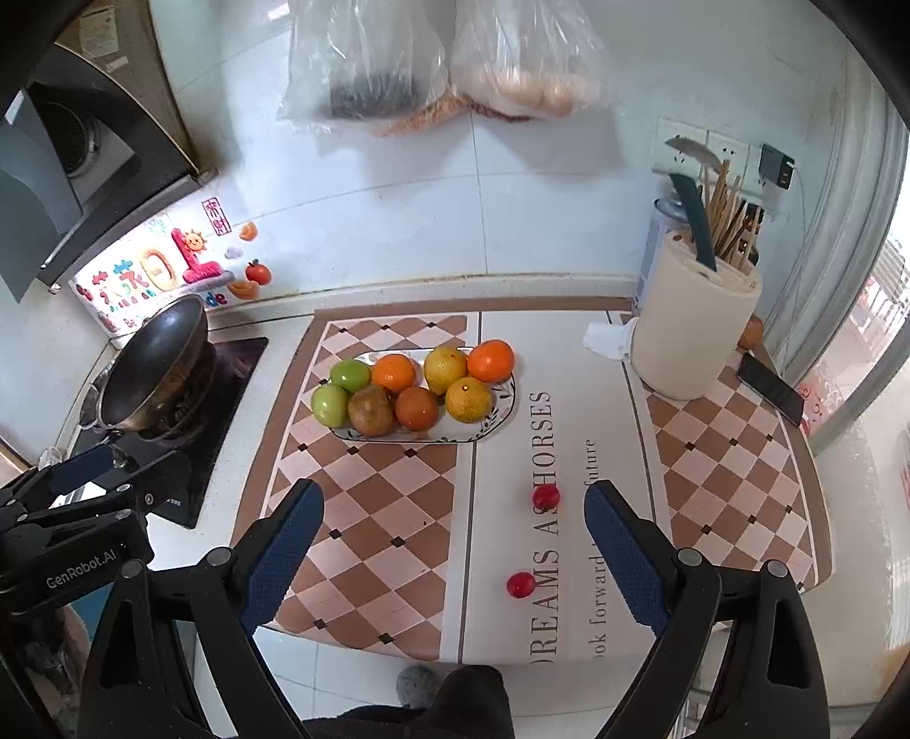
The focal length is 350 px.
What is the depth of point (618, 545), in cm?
8.4
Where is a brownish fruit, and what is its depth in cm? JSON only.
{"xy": [371, 411], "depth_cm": 42.5}
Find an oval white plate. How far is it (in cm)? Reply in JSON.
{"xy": [501, 421], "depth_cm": 43.2}
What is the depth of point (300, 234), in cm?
52.9
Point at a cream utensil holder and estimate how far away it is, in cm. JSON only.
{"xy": [694, 336], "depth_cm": 35.7}
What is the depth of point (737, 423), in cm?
40.1
